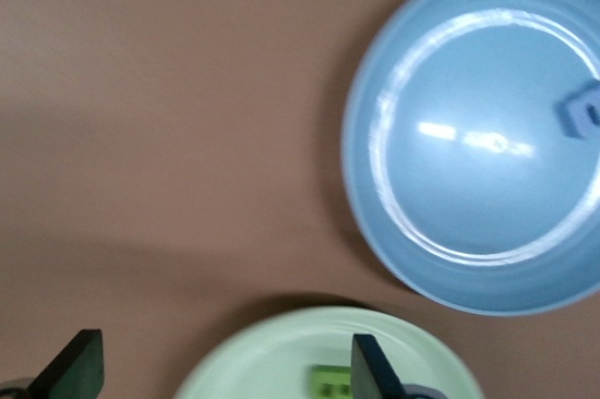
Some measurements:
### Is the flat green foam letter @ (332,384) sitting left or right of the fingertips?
For the flat green foam letter @ (332,384), it's right.

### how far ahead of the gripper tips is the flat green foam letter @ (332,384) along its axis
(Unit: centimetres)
8.5 centimetres along the approach axis.

